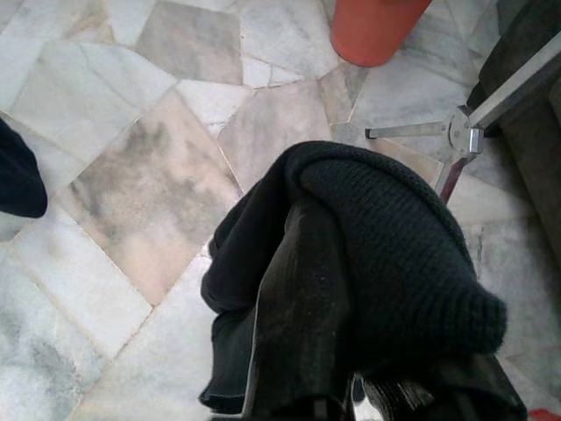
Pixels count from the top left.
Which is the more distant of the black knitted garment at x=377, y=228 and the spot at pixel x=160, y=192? The spot at pixel x=160, y=192.
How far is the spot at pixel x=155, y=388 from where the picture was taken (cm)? ~60.2 cm.
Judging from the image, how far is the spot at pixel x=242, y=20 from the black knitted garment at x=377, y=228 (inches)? ~40.0 in.
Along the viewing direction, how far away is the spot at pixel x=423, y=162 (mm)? ~839 mm.
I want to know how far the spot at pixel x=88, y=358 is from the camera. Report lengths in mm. ~607 mm.
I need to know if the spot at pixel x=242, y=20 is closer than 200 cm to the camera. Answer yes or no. Yes.
